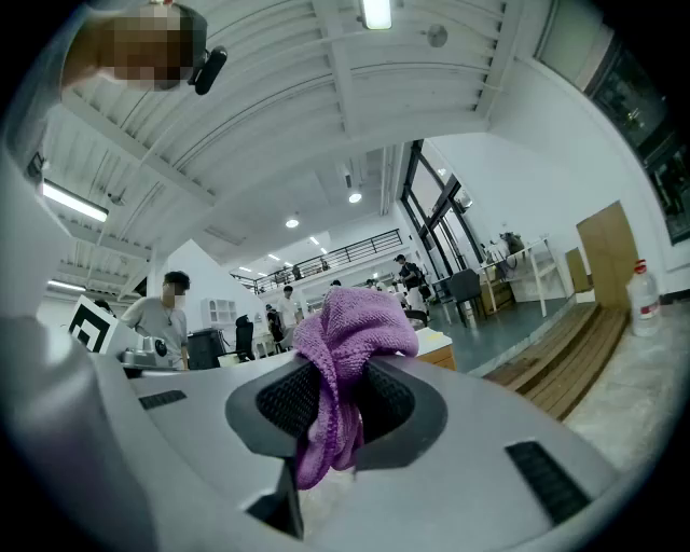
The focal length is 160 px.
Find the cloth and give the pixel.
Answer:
(336, 362)

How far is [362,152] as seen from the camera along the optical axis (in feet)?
5.360

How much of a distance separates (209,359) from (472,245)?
5804mm

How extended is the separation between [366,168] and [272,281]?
597.1 cm

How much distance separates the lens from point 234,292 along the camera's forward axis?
180.63 inches

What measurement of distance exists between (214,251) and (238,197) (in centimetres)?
581.9

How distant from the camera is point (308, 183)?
498.8cm

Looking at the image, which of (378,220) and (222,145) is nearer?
(222,145)

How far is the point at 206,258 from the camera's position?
3.848m

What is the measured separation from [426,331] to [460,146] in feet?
10.540

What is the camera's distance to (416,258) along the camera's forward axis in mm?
5917

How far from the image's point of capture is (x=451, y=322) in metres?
2.581

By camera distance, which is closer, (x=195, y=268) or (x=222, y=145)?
(x=222, y=145)

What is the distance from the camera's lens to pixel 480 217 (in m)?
2.721

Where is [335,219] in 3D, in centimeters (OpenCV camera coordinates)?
(-24.9, -214.8, 670.5)

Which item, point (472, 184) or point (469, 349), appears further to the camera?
point (472, 184)

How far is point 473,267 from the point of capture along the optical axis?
3450 millimetres

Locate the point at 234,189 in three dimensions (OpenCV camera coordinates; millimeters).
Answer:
(-1290, -973, 1626)
